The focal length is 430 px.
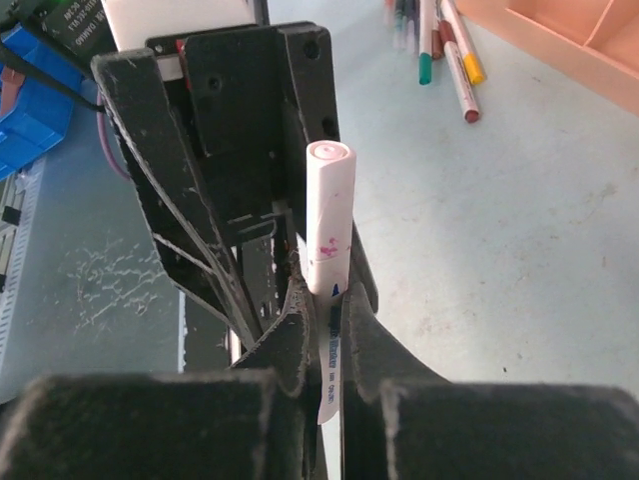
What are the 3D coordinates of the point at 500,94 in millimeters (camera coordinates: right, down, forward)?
(165, -132, 384)

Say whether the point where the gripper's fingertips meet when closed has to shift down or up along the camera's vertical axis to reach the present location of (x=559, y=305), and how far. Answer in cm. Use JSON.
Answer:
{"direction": "down", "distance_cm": 3.0}

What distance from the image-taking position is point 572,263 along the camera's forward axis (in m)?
0.305

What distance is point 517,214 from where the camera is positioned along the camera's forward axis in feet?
1.108

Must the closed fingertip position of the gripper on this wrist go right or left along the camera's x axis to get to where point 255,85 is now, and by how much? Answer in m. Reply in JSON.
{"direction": "left", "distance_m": 0.032}

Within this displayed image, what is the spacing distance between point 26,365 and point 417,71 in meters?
0.622

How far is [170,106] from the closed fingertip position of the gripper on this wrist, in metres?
0.090

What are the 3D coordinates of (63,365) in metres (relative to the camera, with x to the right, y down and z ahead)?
(-0.322, 0.158, 0.550)

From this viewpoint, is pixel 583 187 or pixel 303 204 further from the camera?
pixel 583 187

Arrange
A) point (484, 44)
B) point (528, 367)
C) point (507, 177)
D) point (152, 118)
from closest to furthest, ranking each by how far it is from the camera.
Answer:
point (152, 118)
point (528, 367)
point (507, 177)
point (484, 44)

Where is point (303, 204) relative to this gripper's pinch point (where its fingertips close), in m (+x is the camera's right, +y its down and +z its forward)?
(-0.012, -0.034, 0.059)

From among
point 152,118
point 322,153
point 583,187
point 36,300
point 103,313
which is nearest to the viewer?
point 322,153

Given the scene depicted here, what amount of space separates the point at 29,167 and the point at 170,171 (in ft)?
2.689

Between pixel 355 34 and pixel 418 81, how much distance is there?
0.123 metres

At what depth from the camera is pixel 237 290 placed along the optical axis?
16.1 cm

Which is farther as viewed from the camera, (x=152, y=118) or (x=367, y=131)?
(x=367, y=131)

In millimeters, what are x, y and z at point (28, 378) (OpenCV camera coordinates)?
(-385, 183, 580)

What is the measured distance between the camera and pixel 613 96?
32.4 centimetres

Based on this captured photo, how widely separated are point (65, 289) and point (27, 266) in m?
0.131

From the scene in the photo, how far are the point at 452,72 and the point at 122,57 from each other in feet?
1.097

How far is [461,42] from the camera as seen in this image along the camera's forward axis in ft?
1.353

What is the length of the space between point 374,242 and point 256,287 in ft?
0.436

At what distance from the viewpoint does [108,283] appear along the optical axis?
564 millimetres

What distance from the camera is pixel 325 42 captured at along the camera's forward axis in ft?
0.587

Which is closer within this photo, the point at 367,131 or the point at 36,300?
the point at 367,131

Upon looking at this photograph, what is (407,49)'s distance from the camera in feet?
1.493

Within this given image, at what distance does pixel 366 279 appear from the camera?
0.175m
